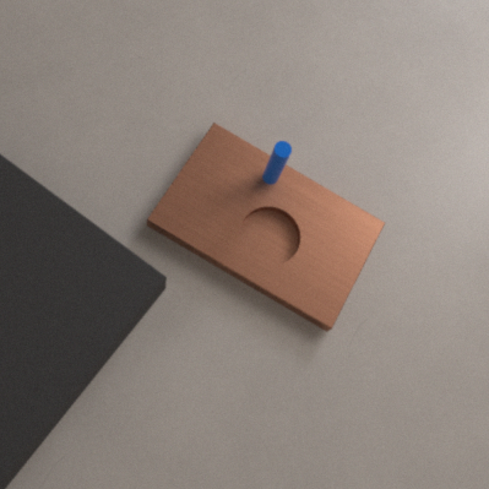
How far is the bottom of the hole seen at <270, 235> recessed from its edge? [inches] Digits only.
0.2
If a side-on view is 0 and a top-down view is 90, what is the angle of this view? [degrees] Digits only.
71
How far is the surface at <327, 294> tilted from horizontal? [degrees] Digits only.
0
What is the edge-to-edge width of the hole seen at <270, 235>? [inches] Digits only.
1.3
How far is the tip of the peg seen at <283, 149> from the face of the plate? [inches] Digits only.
1.3
